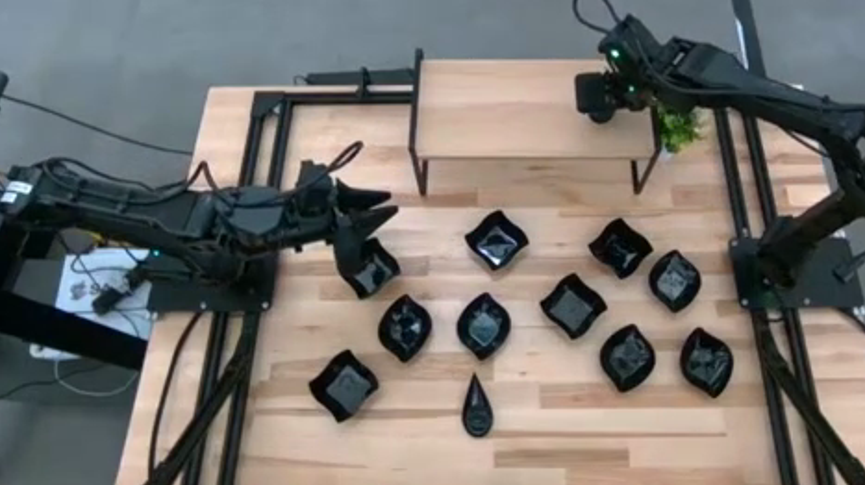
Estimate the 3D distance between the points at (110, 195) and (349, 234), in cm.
30.4
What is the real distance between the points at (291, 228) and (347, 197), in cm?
9.4
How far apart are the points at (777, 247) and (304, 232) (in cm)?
68.9
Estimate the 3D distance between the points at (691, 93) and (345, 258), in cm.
48.4
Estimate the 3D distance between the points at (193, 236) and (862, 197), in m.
0.81
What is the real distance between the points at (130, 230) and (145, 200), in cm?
13.4
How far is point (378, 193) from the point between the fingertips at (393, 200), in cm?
2.4
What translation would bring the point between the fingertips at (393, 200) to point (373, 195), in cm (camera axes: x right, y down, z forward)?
-2.9, -0.8, -0.2
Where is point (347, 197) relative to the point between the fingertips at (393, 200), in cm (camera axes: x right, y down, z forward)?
-6.3, -0.6, -1.3
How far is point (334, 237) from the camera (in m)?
0.75
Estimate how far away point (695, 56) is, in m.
0.75
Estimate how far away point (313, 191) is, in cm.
74.4
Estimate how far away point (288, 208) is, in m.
0.78
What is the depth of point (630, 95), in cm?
87.9
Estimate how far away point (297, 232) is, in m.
0.77
